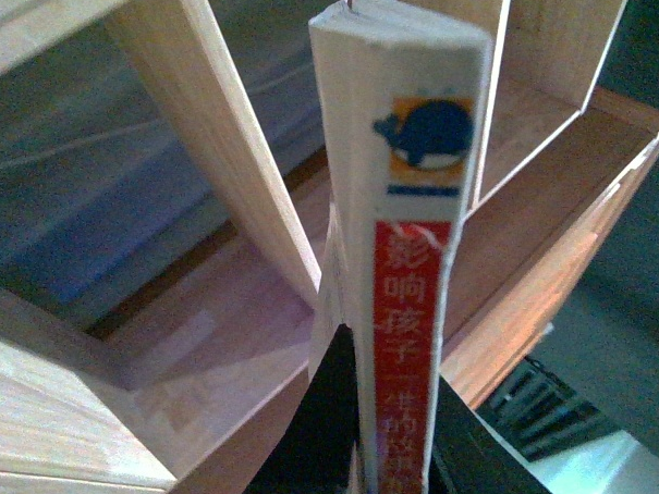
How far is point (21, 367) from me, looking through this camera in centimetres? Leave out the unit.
50.4
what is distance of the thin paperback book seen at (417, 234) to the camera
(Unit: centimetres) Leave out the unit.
5.1
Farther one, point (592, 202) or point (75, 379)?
point (592, 202)
